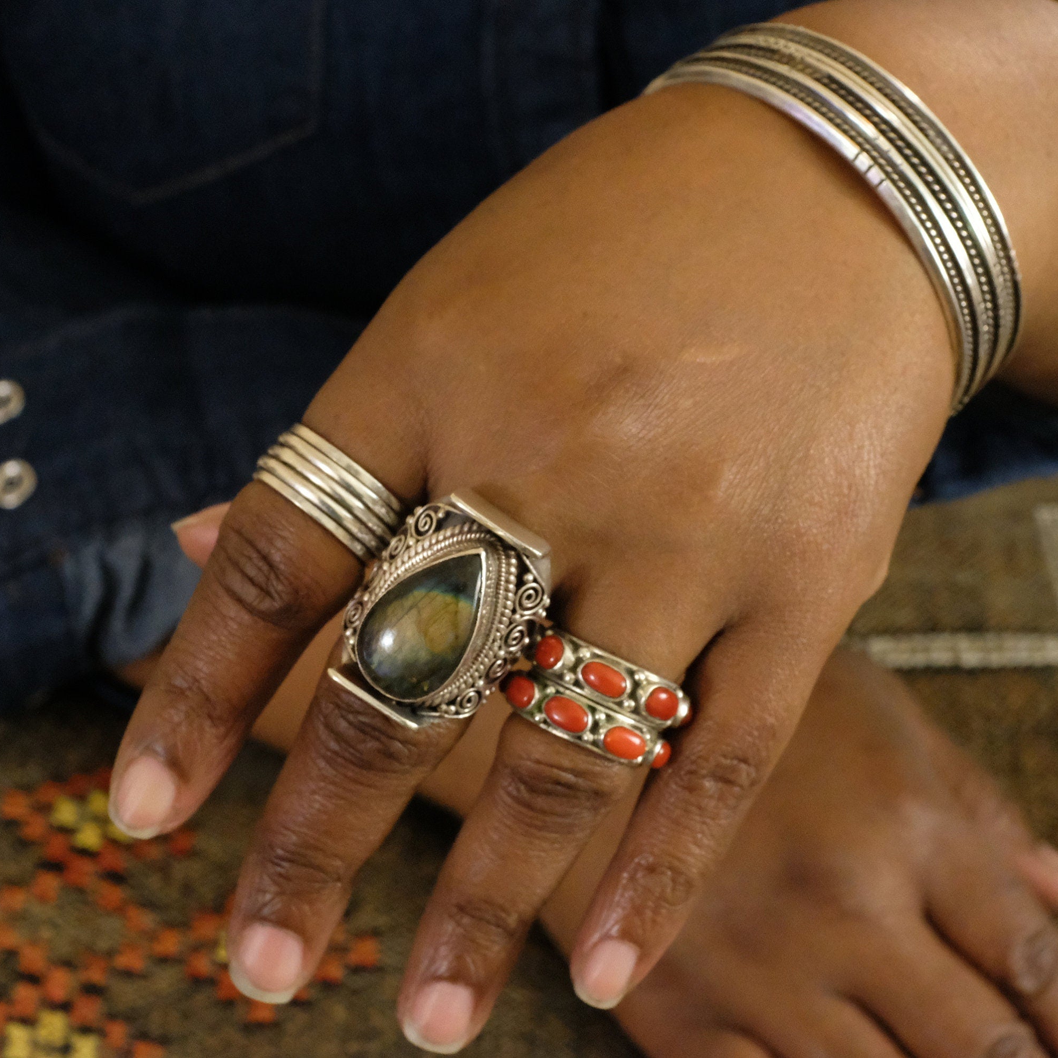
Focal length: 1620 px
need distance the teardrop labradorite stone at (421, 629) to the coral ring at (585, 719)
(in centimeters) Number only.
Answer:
2.7
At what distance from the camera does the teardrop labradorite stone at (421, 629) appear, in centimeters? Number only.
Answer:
22.7
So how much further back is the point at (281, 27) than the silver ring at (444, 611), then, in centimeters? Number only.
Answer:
11.4
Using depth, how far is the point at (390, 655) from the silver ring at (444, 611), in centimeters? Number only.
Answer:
1.0
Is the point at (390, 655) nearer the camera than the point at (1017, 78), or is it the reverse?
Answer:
point at (390, 655)
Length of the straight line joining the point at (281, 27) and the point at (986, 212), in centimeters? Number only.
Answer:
16.5
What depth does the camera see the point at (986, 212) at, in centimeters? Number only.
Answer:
25.1
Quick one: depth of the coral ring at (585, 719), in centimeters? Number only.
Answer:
23.2
